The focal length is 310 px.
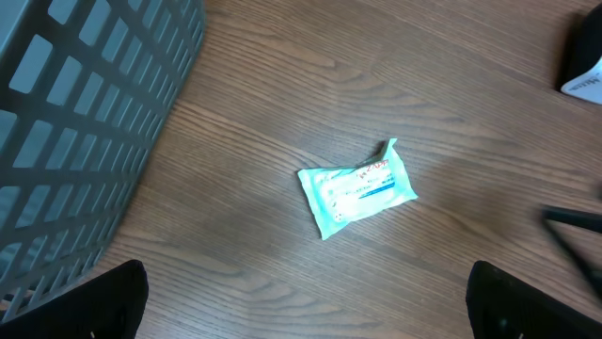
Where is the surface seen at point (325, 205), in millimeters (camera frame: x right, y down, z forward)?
(27, 41, 353)

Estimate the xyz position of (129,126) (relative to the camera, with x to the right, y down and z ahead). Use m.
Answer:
(-0.149, -0.038, 0.261)

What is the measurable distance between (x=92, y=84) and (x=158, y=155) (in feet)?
0.594

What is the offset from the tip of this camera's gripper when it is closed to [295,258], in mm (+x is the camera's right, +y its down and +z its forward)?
(-7, 73, 275)

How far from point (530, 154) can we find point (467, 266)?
6.79 inches

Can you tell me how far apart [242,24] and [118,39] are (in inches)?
8.44

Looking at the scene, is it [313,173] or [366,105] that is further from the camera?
[366,105]

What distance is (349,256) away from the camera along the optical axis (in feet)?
1.233

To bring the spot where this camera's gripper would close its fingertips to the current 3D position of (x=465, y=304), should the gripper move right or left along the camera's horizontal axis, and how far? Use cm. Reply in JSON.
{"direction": "right", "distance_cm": 4.8}

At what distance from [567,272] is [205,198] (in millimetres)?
481

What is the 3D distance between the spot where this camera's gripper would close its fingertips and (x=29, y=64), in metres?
0.151

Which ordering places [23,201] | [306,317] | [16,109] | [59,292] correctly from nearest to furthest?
1. [16,109]
2. [23,201]
3. [59,292]
4. [306,317]

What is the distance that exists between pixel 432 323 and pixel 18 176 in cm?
42.8

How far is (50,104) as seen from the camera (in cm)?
15.8

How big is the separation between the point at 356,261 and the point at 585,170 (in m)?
0.340

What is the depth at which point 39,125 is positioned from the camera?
159mm

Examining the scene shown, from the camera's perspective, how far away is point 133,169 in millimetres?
315

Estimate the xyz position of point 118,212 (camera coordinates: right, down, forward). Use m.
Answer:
(-0.198, 0.045, 0.326)

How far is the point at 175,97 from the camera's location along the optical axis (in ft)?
1.139

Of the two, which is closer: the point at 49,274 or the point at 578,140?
the point at 49,274

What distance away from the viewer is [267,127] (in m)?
0.374

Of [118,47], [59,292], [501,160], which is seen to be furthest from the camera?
[501,160]

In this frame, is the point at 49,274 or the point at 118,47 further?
the point at 49,274

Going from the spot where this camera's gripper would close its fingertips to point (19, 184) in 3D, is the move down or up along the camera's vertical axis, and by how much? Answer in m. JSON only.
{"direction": "up", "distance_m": 0.026}

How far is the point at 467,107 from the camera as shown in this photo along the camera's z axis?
400 mm

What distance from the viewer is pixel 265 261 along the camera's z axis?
366mm

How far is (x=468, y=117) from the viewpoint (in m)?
0.399
